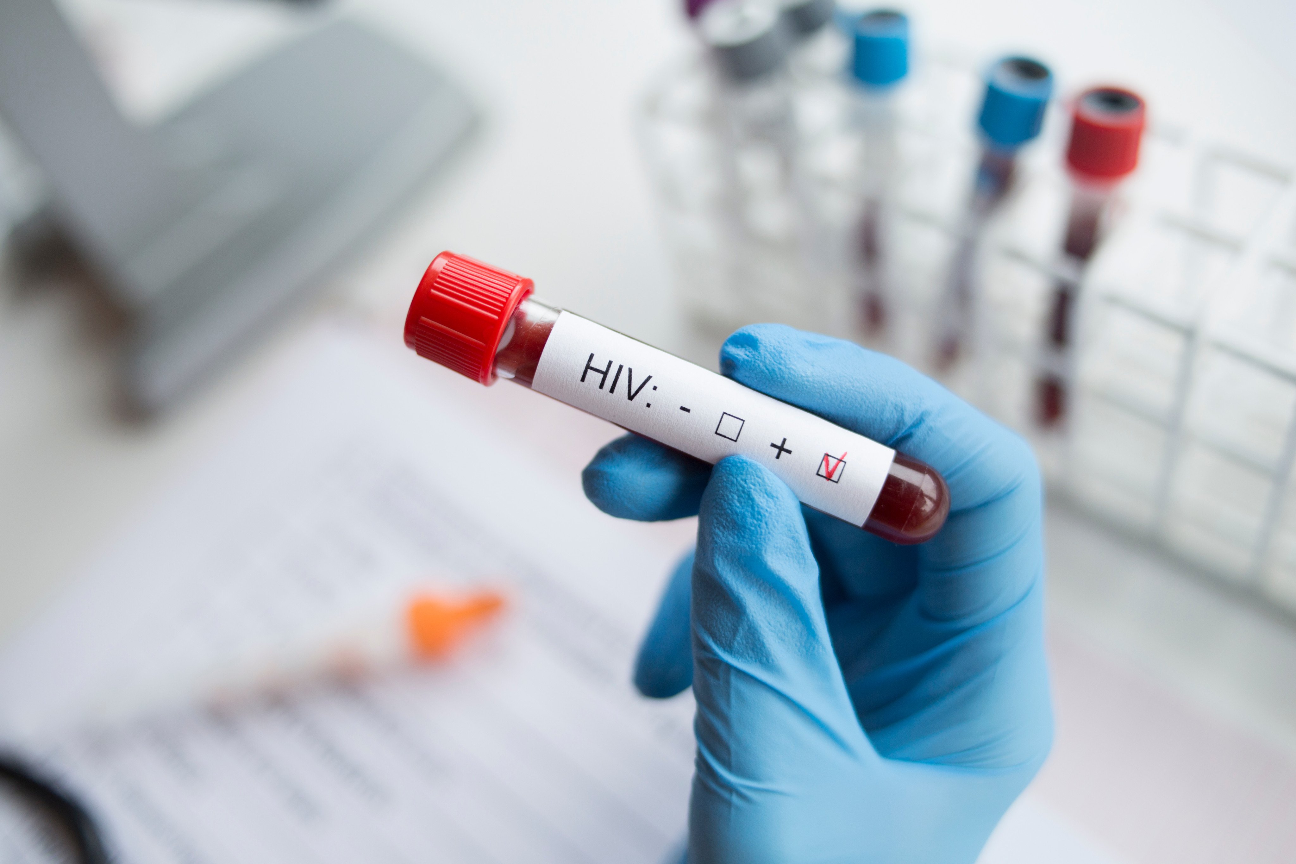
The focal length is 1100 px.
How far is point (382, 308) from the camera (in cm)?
33.4
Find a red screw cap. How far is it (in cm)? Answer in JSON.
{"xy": [463, 314], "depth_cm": 17.9}
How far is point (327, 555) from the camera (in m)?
0.28
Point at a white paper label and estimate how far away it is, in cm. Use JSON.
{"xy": [710, 416], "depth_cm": 18.0}
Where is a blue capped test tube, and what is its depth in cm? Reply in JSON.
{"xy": [878, 152], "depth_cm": 24.9}
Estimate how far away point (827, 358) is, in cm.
18.9
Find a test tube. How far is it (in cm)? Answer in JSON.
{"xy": [665, 397], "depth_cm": 17.9}
